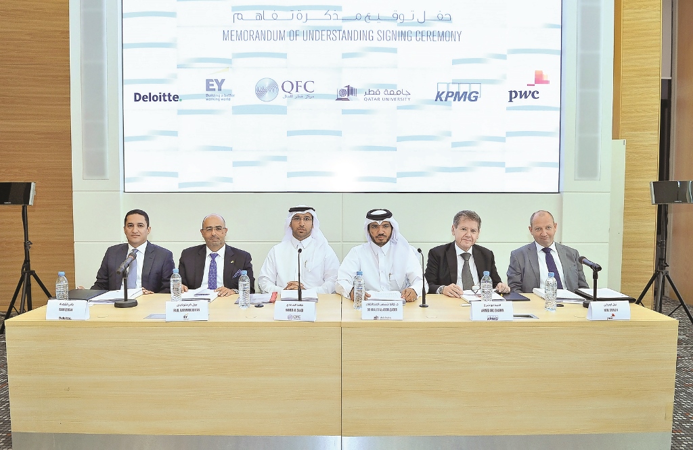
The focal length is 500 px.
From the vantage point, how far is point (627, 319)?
2328mm

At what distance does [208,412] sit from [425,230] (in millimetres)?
2641

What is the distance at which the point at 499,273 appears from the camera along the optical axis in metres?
4.51

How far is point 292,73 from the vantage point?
4.39 meters

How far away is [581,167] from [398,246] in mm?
1984

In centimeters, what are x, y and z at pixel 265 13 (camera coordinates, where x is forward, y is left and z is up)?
(435, 71, 186)

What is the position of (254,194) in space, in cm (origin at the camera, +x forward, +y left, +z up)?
(440, 81, 27)

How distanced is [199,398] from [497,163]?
327cm

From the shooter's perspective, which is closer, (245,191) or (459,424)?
(459,424)

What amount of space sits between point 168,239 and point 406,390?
9.55 ft

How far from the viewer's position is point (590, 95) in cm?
433

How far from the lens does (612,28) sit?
4.25 meters

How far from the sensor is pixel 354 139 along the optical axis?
444cm

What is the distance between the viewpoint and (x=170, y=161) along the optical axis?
4.45m

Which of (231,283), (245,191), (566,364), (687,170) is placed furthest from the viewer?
(687,170)

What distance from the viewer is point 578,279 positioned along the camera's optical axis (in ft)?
12.1

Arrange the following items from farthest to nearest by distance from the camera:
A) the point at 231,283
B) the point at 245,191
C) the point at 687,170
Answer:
the point at 687,170, the point at 245,191, the point at 231,283

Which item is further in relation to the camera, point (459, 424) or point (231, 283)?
point (231, 283)

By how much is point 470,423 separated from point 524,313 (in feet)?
1.97

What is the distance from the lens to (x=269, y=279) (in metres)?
3.90

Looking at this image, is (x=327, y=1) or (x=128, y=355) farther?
(x=327, y=1)

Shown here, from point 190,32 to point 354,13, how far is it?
1.45 metres

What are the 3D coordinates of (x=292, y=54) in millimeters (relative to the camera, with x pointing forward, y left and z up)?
(4375, 479, 1502)
